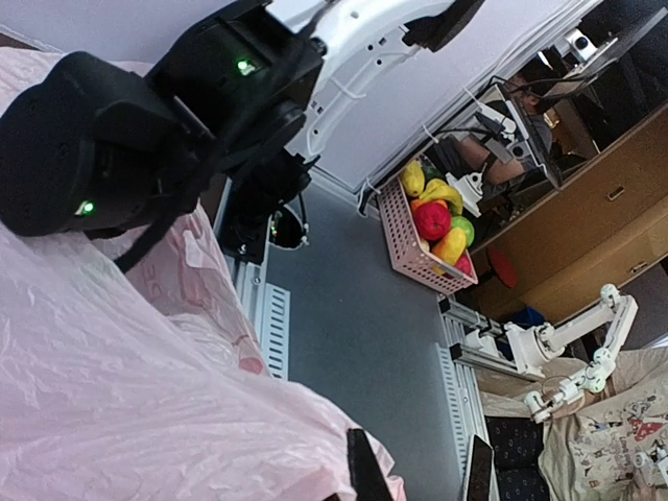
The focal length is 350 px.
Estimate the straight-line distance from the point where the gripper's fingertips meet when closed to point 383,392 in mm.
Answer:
426

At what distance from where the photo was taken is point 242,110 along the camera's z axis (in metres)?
0.152

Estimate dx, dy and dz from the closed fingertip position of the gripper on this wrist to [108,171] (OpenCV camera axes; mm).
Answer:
(-86, -85, 12)

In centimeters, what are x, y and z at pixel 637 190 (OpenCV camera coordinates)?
(187.2, -44.7, 166.5)

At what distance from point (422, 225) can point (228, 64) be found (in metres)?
0.540

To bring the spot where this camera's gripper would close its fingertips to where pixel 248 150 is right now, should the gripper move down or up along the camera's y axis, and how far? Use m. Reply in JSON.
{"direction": "up", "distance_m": 0.108}

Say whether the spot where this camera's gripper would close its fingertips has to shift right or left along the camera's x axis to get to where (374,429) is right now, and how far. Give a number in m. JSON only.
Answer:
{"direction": "right", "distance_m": 0.042}

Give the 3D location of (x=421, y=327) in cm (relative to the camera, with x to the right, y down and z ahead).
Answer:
(14.8, 12.5, 64.5)

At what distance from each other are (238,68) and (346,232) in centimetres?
51.4

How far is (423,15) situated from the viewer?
24.4 cm

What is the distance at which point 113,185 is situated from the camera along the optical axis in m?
0.111

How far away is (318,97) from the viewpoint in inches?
14.12

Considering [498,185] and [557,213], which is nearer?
[498,185]

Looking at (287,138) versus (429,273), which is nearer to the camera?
(287,138)

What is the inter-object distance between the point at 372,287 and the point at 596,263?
6.456 feet

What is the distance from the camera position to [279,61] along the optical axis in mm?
153

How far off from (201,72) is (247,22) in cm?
3.9

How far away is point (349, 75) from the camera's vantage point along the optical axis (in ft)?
1.107

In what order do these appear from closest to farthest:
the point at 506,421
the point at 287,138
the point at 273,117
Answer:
the point at 273,117 → the point at 287,138 → the point at 506,421

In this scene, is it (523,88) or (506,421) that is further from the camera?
(506,421)

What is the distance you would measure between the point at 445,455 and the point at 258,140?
539 millimetres

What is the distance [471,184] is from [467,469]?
97.3 centimetres

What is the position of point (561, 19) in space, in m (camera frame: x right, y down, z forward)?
(0.397, -0.439, 0.449)

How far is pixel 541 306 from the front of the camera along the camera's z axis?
2.182 meters

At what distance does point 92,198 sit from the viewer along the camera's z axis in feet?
0.337

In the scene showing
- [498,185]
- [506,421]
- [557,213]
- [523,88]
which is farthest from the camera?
[557,213]

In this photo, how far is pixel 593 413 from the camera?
0.681 meters
